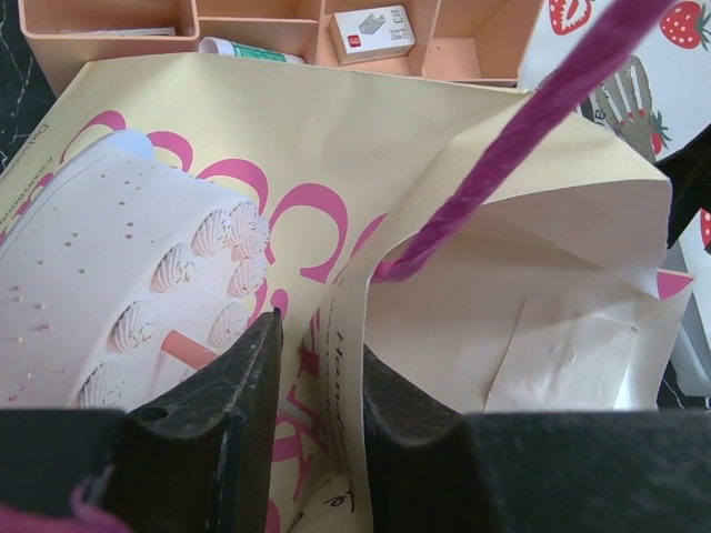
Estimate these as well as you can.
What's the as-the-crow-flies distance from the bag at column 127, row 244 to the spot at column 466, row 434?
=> ~5.3 in
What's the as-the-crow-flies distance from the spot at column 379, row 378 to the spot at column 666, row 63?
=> ~21.3 in
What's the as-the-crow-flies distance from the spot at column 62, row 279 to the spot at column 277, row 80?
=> ~4.1 in
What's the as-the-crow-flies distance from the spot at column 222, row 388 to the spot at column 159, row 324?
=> ~2.5 in
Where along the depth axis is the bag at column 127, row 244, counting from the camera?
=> ~5.6 in
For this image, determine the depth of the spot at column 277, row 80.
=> ~7.1 in
